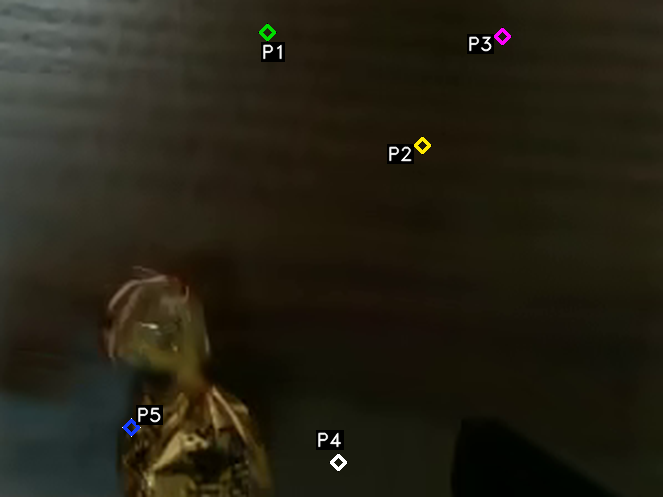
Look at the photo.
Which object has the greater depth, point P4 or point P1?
point P4
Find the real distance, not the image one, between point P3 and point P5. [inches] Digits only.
3.0
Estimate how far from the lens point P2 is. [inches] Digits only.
4.0
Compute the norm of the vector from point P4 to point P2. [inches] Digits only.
2.0
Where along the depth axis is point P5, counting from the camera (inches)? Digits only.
4.2
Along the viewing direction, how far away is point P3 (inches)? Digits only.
3.9
